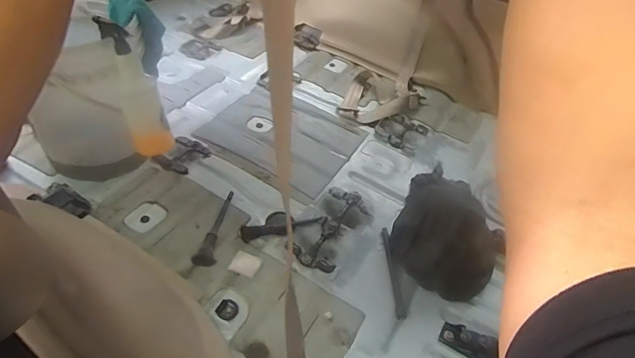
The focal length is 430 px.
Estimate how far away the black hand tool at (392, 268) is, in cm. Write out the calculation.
Opposite edges: (385, 227), (402, 319)
Physical size parallel to the image plane ≈ 21.9 cm
Apparent size = √((402 - 385)² + (319 - 227)²) = 94 px
Depth = focal length × physical size / apparent size = 430 × 21.9 / 94 = 100.2 cm
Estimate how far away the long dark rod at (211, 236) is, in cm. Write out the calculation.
Opposite edges: (233, 192), (192, 264)
Physical size parallel to the image plane ≈ 19.5 cm
Apparent size = √((233 - 192)² + (264 - 192)²) = 83 px
Depth = focal length × physical size / apparent size = 430 × 19.5 / 83 = 101.0 cm
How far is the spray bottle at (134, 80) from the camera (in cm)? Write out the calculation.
Opposite edges: (110, 20), (152, 157)
Physical size parallel to the image plane ≈ 31.1 cm
Apparent size = √((152 - 110)² + (157 - 20)²) = 143 px
Depth = focal length × physical size / apparent size = 430 × 31.1 / 143 = 93.5 cm
